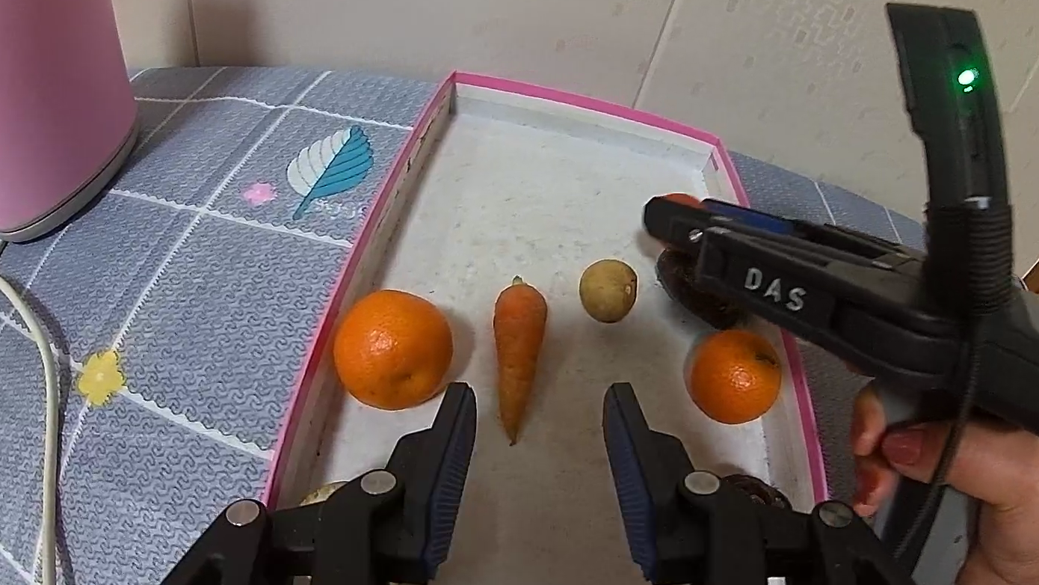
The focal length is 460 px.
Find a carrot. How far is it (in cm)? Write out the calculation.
Pixel: (518, 341)
Endpoints: (503, 433), (525, 281)
Apparent span = √((525 - 503)² + (433 - 281)²) = 154 px
True span ≈ 5.9 cm
Distance from the camera = focal length · true span / apparent span = 460 · 5.9 / 154 = 17.6 cm
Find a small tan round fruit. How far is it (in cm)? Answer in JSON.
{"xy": [609, 289], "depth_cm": 18.7}
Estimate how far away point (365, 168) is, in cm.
23.9
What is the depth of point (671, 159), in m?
0.298
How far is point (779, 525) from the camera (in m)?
0.067
